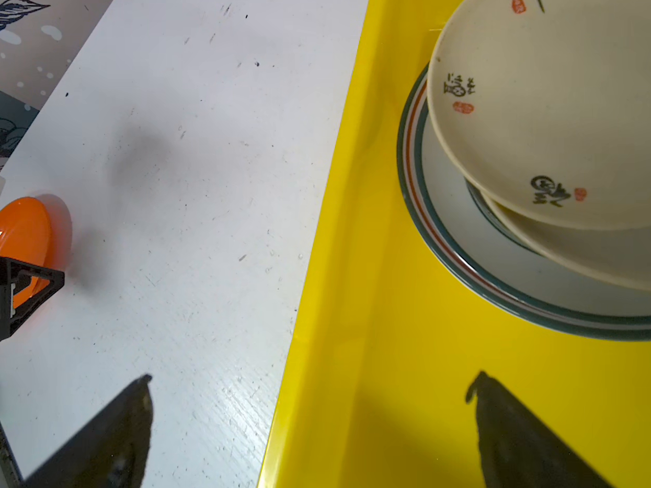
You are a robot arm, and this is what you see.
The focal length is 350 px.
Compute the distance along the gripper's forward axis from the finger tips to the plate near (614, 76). Roughly 13.0 centimetres ahead of the tips.
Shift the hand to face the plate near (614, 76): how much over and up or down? 16.1 centimetres right and 5.6 centimetres up, then it's aligned.
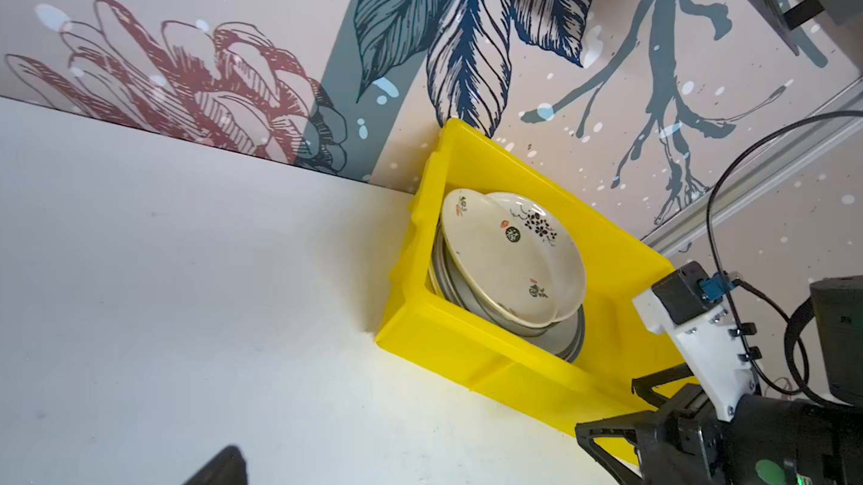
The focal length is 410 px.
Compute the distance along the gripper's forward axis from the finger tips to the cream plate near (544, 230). Roughly 37.5 centimetres ahead of the tips.
